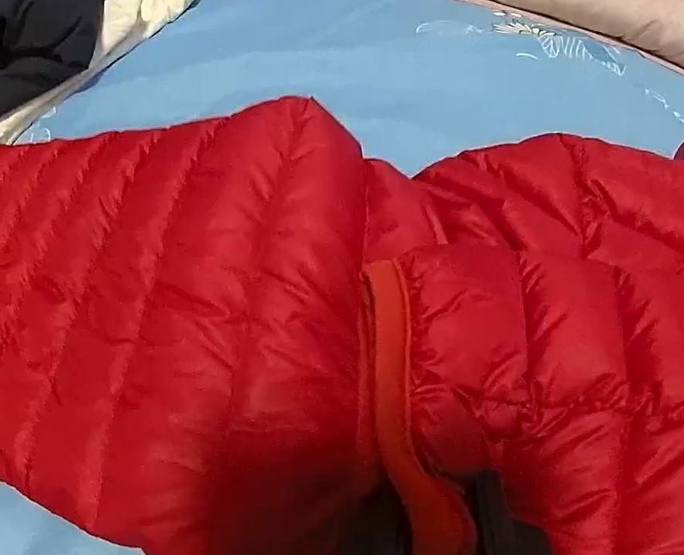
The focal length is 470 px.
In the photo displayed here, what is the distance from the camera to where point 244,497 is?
0.101 m

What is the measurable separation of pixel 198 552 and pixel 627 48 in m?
0.525

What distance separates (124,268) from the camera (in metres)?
0.146

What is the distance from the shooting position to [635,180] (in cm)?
17.0

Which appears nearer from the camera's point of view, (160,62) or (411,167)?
(411,167)

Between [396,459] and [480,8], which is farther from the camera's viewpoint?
[480,8]

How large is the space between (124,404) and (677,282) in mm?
189

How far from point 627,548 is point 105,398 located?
0.146 m

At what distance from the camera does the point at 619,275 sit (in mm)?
144

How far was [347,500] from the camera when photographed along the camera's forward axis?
10.3 centimetres

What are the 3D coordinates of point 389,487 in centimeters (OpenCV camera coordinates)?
(1.0, 4.8, 10.0)

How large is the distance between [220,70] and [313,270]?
0.779 feet

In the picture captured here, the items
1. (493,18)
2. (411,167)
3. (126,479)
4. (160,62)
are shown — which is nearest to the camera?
(126,479)

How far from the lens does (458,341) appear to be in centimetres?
11.9

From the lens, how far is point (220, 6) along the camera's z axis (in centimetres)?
41.7

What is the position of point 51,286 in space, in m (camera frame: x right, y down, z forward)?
(-0.108, -0.002, 0.151)

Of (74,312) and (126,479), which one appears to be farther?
(74,312)

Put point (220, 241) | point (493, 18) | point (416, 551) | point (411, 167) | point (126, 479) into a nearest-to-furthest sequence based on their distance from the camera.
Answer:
point (416, 551) → point (126, 479) → point (220, 241) → point (411, 167) → point (493, 18)

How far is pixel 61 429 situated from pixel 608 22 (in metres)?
0.554

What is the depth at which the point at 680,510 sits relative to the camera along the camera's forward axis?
0.296ft

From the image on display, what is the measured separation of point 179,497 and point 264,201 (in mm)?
90

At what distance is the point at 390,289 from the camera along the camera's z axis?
0.426ft

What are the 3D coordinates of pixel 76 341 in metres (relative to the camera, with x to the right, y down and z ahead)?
(-0.087, 0.016, 0.135)
